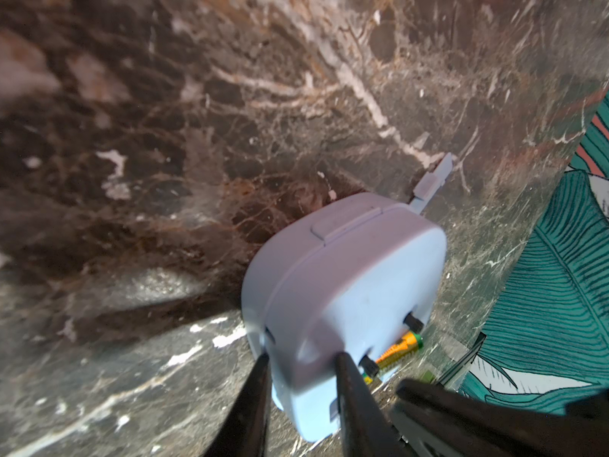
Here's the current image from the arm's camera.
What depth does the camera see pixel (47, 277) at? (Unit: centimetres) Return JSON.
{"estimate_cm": 6.5}

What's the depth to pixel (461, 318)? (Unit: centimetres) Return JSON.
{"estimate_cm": 37.8}

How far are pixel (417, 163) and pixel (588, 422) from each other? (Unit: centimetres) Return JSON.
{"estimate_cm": 12.0}

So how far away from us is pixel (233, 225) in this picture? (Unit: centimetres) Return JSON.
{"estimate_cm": 9.2}

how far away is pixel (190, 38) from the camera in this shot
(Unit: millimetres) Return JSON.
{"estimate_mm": 63}

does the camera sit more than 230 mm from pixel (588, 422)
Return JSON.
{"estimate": false}

